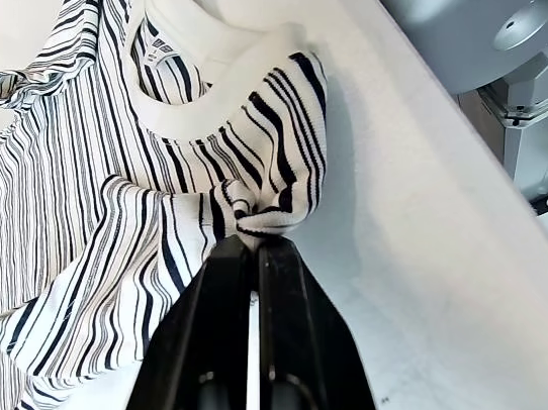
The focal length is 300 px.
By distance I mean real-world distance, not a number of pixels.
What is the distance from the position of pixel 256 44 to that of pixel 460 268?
10.1 cm

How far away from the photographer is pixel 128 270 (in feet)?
0.453

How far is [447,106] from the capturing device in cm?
9.4

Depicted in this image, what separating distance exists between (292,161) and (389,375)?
0.071 metres

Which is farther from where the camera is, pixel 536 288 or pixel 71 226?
pixel 71 226

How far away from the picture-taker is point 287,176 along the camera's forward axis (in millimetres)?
97

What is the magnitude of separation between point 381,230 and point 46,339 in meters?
0.174

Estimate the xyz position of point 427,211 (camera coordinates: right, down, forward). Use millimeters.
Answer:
(45, 2, 92)

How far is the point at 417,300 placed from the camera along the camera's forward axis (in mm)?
88

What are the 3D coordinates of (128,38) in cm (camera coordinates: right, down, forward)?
(-8.6, -9.8, 18.6)

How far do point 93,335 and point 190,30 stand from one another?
0.504 feet

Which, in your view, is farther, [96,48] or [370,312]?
[96,48]

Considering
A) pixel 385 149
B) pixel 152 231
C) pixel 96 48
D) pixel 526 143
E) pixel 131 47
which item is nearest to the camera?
pixel 385 149

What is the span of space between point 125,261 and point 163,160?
52mm

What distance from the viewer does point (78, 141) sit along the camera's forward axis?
22.3 centimetres

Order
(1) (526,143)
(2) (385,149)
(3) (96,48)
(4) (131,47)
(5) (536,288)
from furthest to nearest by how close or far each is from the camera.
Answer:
(1) (526,143) → (3) (96,48) → (4) (131,47) → (2) (385,149) → (5) (536,288)

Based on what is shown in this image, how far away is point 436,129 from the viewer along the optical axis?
95 millimetres

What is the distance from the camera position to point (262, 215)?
0.089 metres

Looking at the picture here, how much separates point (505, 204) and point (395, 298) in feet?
0.124

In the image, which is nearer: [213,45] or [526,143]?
[213,45]

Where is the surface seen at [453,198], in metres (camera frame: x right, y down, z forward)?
(0.051, -0.002, 0.089)

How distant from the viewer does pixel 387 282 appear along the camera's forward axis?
3.69 inches

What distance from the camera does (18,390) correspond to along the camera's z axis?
0.212m
